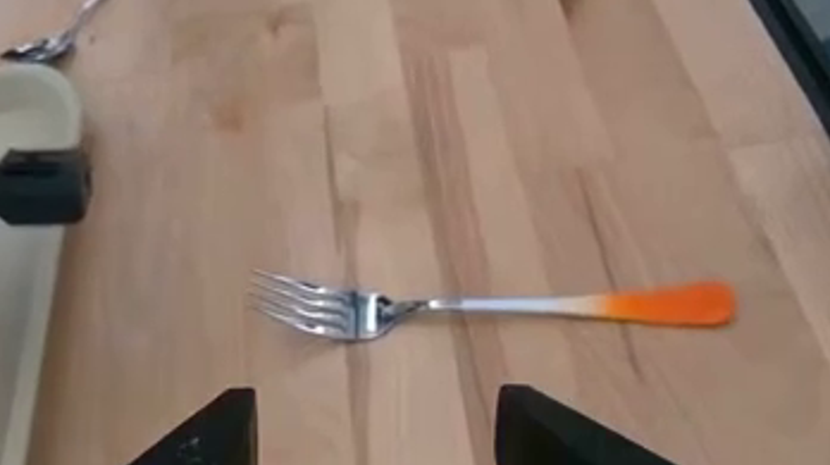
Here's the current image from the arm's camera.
How close are the fingertips to the fork at 339,313, distance-wise? Answer: The fork at 339,313 is located 251 mm from the end effector's fingertips.
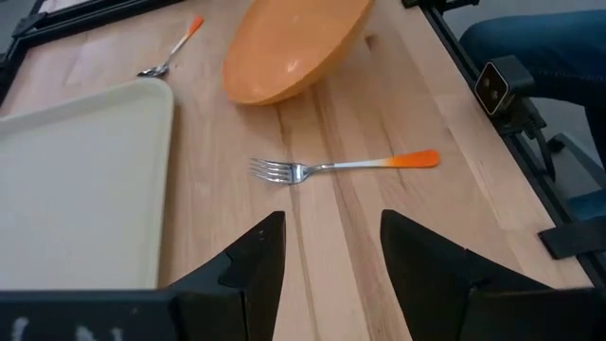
How close are the fingertips to the fork at 287,173, distance-wise? Answer: The fork at 287,173 is located 246 mm from the end effector's fingertips.
